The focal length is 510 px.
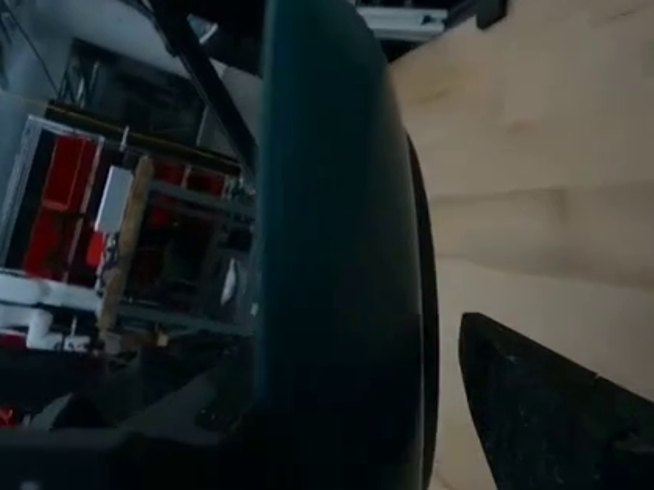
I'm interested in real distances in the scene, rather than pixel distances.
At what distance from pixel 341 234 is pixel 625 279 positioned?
20.6cm

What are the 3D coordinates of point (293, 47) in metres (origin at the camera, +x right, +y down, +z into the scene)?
(-0.005, -0.029, 0.074)

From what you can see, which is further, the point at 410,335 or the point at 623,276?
the point at 623,276

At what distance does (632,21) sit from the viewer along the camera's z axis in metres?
0.257

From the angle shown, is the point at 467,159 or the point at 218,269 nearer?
the point at 467,159

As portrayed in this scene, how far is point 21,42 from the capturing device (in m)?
4.277

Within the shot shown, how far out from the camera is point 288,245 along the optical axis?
0.070m

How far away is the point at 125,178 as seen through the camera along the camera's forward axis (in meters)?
2.347

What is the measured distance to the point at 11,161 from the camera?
4288mm

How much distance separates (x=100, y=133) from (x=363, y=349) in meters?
4.214

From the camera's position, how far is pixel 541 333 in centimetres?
26.4

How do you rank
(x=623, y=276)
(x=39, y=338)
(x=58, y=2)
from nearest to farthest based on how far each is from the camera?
(x=623, y=276) → (x=39, y=338) → (x=58, y=2)

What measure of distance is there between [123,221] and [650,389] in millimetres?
2301

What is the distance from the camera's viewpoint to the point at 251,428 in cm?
6.4

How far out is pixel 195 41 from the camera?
469mm

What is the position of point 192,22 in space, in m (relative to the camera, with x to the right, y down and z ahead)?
(-0.127, -0.210, 0.481)

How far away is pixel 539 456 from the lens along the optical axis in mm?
72

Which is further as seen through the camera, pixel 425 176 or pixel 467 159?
pixel 425 176

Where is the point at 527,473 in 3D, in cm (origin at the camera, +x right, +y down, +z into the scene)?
(3.1, 3.5, 7.6)

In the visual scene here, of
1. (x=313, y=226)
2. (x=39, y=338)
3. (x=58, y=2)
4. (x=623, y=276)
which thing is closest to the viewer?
(x=313, y=226)

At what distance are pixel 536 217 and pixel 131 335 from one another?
2.468 m

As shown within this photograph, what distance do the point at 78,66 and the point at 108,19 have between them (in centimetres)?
47.9

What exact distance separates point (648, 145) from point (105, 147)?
3.923 meters
